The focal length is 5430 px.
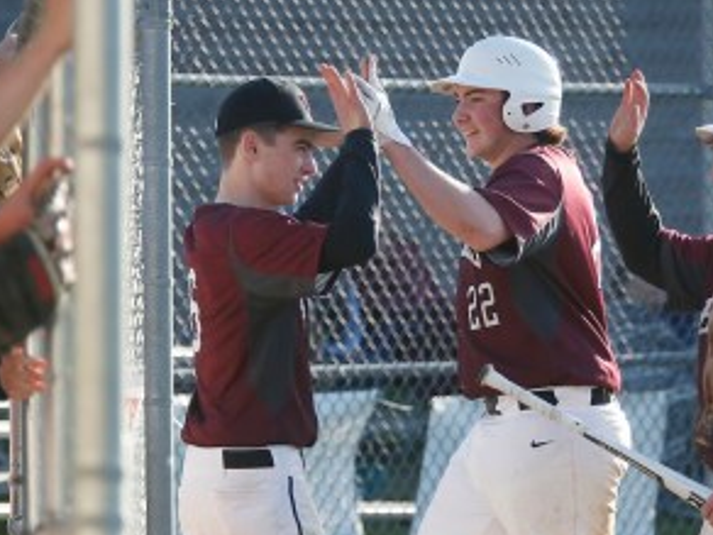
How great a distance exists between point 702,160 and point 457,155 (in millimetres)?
1456

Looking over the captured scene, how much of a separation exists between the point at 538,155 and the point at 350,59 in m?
15.9

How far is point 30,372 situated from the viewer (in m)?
10.7

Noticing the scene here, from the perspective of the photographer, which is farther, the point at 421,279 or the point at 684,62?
the point at 684,62

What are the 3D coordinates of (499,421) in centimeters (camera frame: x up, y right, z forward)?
(-42, 39, 1494)

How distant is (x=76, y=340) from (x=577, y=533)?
7.71m

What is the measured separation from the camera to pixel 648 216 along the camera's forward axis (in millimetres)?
15665

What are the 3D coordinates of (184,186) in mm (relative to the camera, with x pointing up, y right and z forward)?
(431, -921, 29090)

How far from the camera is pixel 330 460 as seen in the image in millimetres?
23833

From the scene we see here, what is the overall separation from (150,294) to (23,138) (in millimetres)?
4849

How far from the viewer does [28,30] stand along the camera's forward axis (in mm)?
11185

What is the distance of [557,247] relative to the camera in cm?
1501

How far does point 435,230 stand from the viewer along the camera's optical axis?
3053 centimetres

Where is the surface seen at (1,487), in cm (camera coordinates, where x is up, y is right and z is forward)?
(-100, -161, 2469)

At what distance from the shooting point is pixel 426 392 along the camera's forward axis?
87.9ft

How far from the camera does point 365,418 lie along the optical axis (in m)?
24.2

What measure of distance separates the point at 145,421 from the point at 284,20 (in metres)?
13.7

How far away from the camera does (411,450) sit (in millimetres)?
25777

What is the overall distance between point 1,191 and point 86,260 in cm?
630
